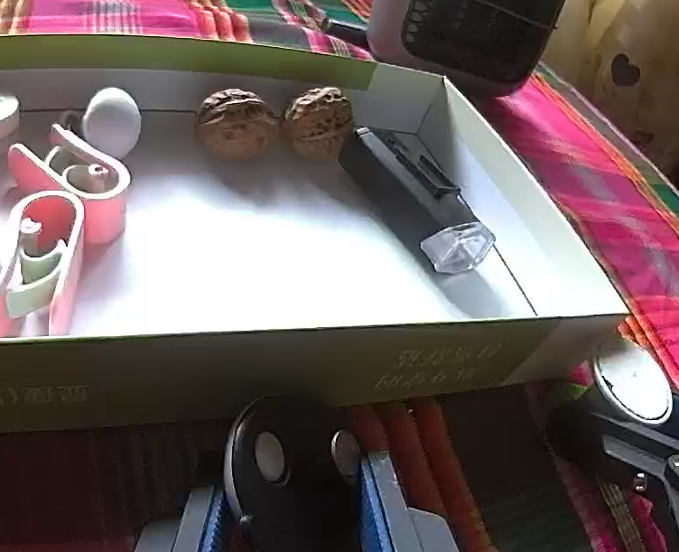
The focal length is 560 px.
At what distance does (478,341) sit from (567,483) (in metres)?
0.061

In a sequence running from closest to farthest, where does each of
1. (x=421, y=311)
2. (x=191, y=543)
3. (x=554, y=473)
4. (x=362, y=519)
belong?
(x=191, y=543) < (x=362, y=519) < (x=554, y=473) < (x=421, y=311)

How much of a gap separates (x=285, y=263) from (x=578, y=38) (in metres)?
0.742

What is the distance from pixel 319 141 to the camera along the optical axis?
21.2 cm

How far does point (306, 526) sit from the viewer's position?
0.102 meters

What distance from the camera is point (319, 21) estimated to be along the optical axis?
0.366 metres

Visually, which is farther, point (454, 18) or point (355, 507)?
point (454, 18)

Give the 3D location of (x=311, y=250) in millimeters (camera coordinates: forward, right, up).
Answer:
(187, -9, 8)

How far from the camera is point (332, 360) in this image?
12.5 cm

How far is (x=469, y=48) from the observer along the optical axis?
0.317 m

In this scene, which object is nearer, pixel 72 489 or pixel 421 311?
pixel 72 489

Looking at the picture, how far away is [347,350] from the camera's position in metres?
0.124

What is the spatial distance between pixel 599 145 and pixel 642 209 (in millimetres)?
79

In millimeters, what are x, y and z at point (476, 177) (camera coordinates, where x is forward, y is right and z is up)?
(234, 59, 43)

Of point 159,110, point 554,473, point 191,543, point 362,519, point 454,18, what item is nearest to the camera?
point 191,543

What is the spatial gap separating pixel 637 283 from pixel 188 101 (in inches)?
9.08

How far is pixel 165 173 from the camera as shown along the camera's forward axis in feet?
0.622

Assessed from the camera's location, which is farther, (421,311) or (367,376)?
(421,311)

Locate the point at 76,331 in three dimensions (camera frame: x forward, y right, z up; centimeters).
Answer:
(13.5, -6.9, -1.4)

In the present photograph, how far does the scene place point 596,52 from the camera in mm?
719

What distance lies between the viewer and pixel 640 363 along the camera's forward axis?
0.158m

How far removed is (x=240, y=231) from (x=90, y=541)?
0.110 meters

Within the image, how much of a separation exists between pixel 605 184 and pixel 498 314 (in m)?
0.195
